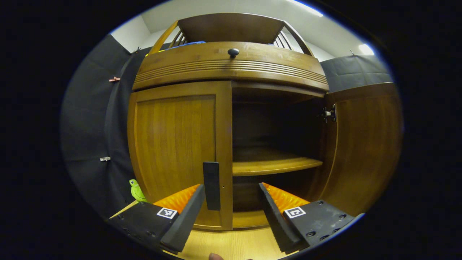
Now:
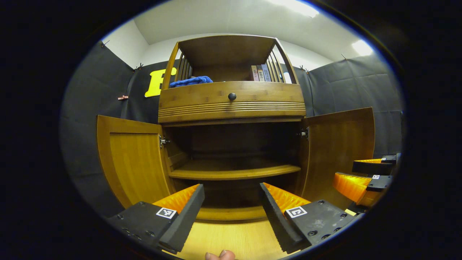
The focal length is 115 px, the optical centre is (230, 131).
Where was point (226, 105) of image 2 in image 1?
[224, 63]
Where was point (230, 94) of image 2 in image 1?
[230, 50]
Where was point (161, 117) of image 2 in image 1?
[136, 83]
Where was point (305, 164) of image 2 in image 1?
[330, 156]
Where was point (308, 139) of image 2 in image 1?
[336, 120]
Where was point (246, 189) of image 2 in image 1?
[242, 188]
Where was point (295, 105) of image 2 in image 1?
[316, 77]
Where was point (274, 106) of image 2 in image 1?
[290, 72]
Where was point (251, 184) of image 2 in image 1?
[248, 182]
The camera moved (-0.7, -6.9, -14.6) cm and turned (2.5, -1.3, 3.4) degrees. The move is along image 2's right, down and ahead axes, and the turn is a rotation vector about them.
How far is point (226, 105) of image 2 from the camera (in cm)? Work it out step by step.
In image 1: (224, 63)
Lens distortion: too large to triangulate
Depth by eye: about 38.2 cm
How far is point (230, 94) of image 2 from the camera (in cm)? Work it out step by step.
In image 1: (230, 50)
Lens distortion: too large to triangulate
Depth by eye: about 36.3 cm
